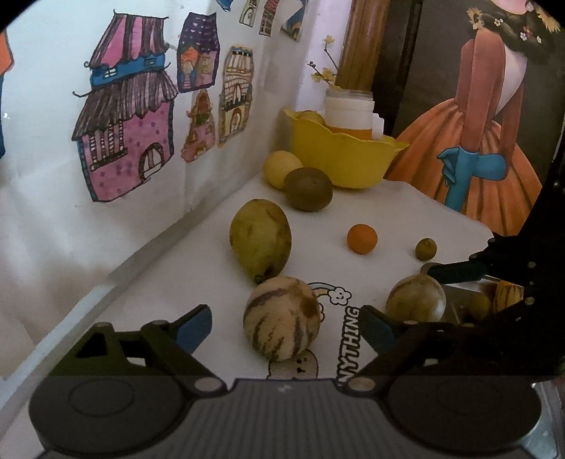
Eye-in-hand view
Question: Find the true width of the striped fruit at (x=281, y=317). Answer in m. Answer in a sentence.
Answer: The breadth of the striped fruit at (x=281, y=317) is about 0.05 metres.

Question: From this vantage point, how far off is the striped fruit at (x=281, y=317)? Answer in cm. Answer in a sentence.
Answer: The camera is separated from the striped fruit at (x=281, y=317) by 14 centimetres.

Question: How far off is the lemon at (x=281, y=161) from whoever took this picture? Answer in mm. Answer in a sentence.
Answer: From where the picture was taken, the lemon at (x=281, y=161) is about 341 millimetres away.

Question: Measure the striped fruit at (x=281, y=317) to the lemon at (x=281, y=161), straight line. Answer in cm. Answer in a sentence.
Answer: Measured point to point, the striped fruit at (x=281, y=317) and the lemon at (x=281, y=161) are 25 centimetres apart.

